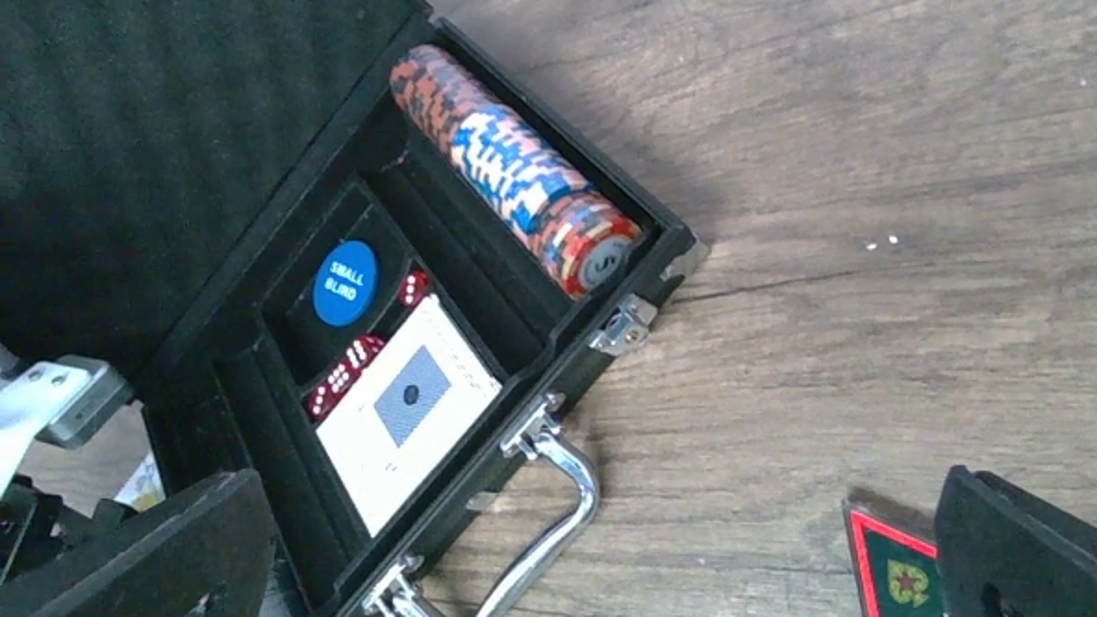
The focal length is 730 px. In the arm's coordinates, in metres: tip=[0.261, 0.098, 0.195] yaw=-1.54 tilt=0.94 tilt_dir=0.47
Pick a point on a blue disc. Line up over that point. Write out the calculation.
Blue disc: pixel (345, 278)
Where the gripper would land: (865, 534)
Gap right in the picture ~ -0.258 m
Gap up in the picture ~ 0.133 m
Picture right, in the arm's axes = (cos(yaw), sin(yaw)) = (cos(-1.54), sin(-1.54)) = (0.031, -1.000)
Picture up, in the arm's axes = (-sin(yaw), cos(yaw)) = (1.000, 0.031)
Move = gap right * picture right + gap up * picture up = -0.258 * (0.031, -1.000) + 0.133 * (1.000, 0.031) = (0.125, 0.262) m
New position = tip + move = (0.261, 0.098) + (0.125, 0.262) = (0.386, 0.360) m
Distance to move = sqrt(0.125**2 + 0.262**2) = 0.290 m
Lined up before the move (within 0.02 m)? 0.290 >= 0.02, so no
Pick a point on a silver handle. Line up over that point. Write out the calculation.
Silver handle: pixel (551, 549)
Where the gripper would land: (865, 534)
Gap right in the picture ~ -0.122 m
Gap up in the picture ~ -0.005 m
Picture right, in the arm's axes = (cos(yaw), sin(yaw)) = (cos(-1.54), sin(-1.54)) = (0.031, -1.000)
Picture up, in the arm's axes = (-sin(yaw), cos(yaw)) = (1.000, 0.031)
Move = gap right * picture right + gap up * picture up = -0.122 * (0.031, -1.000) + (-0.005) * (1.000, 0.031) = (-0.009, 0.122) m
New position = tip + move = (0.261, 0.098) + (-0.009, 0.122) = (0.252, 0.220) m
Distance to move = sqrt((-0.009)**2 + 0.122**2) = 0.122 m
Lined up before the move (within 0.02 m)? 0.122 >= 0.02, so no
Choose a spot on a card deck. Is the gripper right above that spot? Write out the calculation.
Card deck: pixel (406, 404)
Where the gripper would land: (865, 534)
Gap right in the picture ~ -0.186 m
Gap up in the picture ~ 0.055 m
Picture right, in the arm's axes = (cos(yaw), sin(yaw)) = (cos(-1.54), sin(-1.54)) = (0.031, -1.000)
Picture up, in the arm's axes = (-sin(yaw), cos(yaw)) = (1.000, 0.031)
Move = gap right * picture right + gap up * picture up = -0.186 * (0.031, -1.000) + 0.055 * (1.000, 0.031) = (0.049, 0.188) m
New position = tip + move = (0.261, 0.098) + (0.049, 0.188) = (0.310, 0.286) m
Distance to move = sqrt(0.049**2 + 0.188**2) = 0.194 m
Lined up (within 0.02 m)? 0.194 >= 0.02, so no
